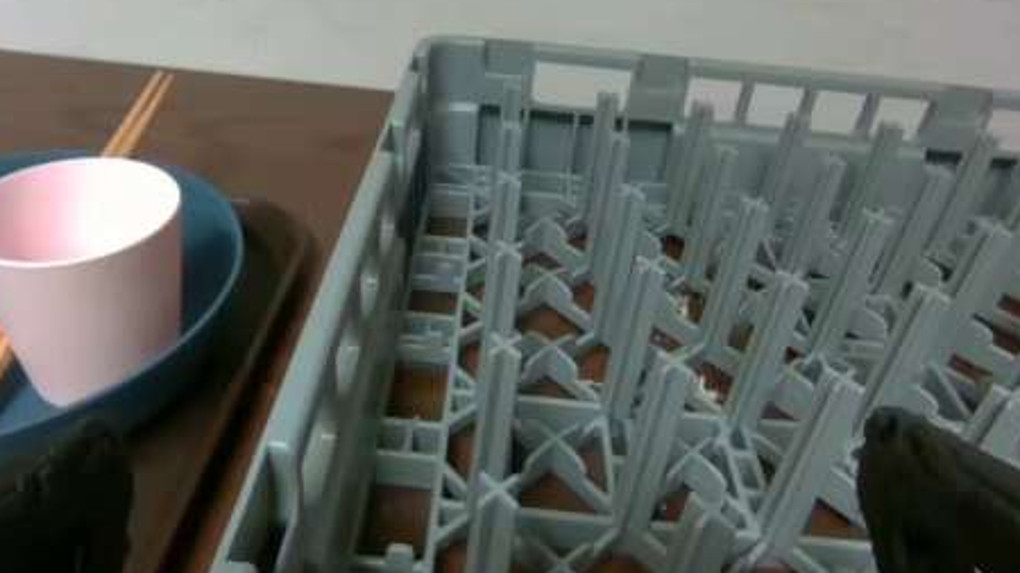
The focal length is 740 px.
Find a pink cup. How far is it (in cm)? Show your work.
Position in the image: (69, 232)
Edges: (41, 165), (145, 364)
Size in pixels = √((145 − 41)² + (364 − 165)²) = 225 px
Physical size ≈ 9.0 cm
Distance from the camera = focal length × physical size / size in pixels = 740 × 9.0 / 225 = 29.6 cm
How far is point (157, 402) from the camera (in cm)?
29.0
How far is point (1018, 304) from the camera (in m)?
0.42
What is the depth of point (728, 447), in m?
0.29
